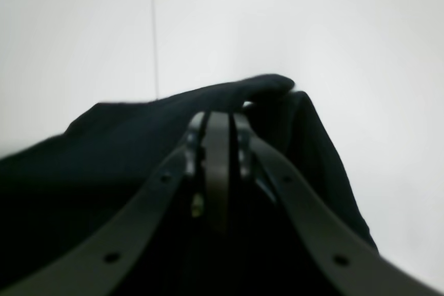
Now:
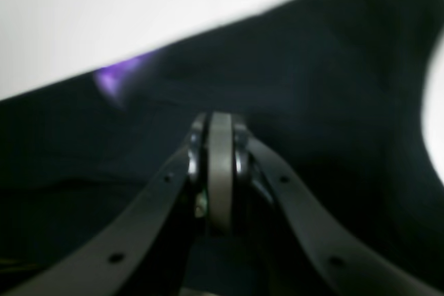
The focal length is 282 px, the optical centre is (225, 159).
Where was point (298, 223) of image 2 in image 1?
on the gripper
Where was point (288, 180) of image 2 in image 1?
on the gripper
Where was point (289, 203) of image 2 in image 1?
on the gripper
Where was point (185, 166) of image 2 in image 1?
on the gripper
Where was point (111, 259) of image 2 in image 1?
on the gripper
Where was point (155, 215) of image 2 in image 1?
on the gripper
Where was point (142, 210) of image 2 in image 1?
on the gripper
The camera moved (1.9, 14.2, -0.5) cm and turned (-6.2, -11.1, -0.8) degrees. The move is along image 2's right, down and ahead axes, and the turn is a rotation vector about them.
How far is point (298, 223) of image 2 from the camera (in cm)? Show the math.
Same point in image 1: it moves with the camera, so can't triangulate
Depth by eye ≈ 6.8 cm
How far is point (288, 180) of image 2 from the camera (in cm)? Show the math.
Same point in image 1: it moves with the camera, so can't triangulate
Depth by eye ≈ 8.5 cm
